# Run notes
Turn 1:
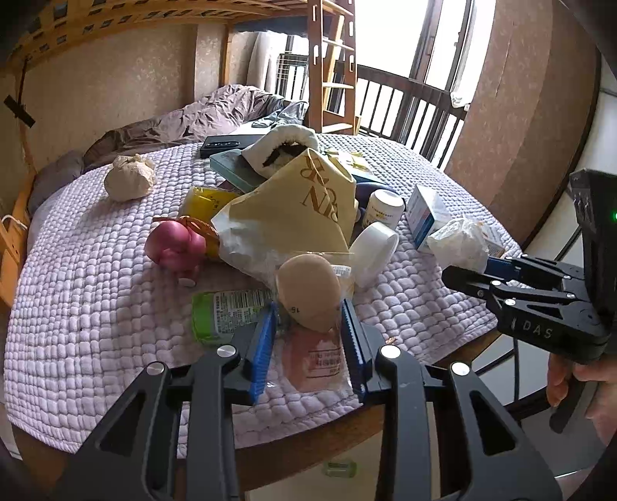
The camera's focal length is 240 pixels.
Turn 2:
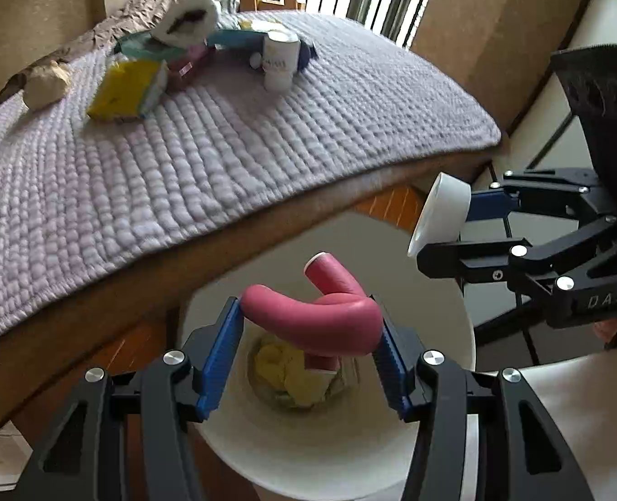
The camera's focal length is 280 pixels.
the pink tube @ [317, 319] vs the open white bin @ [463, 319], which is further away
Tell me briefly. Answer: It's the open white bin.
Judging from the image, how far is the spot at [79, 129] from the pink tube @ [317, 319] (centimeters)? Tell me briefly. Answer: That's roughly 25.7 cm.
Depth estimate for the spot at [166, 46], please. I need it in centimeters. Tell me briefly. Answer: Looks like 18.5 cm.
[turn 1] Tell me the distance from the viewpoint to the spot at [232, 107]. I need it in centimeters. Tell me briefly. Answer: The spot at [232, 107] sits about 157.8 cm away.
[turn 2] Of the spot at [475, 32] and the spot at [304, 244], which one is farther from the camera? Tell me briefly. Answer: the spot at [475, 32]
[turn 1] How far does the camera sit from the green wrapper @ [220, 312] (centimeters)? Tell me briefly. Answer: About 13.2 cm.
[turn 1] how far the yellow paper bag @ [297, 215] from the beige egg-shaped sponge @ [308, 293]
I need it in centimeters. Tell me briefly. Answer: Close to 5.8 cm.
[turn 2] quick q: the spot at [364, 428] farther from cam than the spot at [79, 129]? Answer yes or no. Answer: yes
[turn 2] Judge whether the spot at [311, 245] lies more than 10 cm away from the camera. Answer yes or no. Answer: yes
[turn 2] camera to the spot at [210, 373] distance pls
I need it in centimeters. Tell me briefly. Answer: The spot at [210, 373] sits about 7.2 cm away.
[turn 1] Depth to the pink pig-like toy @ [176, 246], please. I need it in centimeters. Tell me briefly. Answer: 12.8 cm from the camera.
